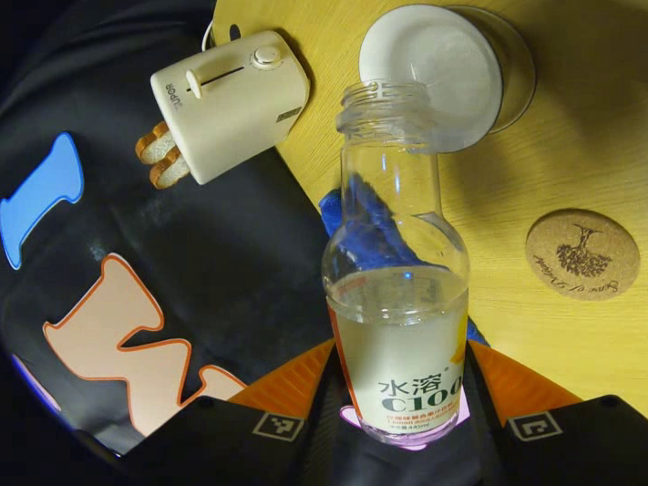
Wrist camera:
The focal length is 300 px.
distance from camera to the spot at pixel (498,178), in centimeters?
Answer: Roughly 17.0 cm.
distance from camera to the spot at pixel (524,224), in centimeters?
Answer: Roughly 17.6 cm.
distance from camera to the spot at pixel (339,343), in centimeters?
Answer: Roughly 11.3 cm.
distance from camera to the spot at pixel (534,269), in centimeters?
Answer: Roughly 18.9 cm.
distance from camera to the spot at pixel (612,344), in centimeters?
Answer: Roughly 15.5 cm.
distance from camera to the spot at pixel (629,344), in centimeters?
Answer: Roughly 13.6 cm.
